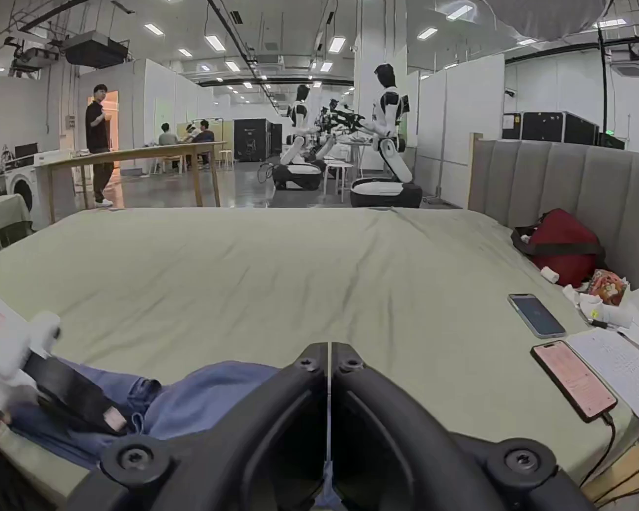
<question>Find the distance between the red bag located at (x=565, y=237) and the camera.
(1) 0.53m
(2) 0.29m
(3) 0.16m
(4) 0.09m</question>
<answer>1</answer>
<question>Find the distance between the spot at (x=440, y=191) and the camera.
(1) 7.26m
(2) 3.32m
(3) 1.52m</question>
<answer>2</answer>
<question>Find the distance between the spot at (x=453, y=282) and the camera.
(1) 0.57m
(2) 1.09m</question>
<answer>1</answer>
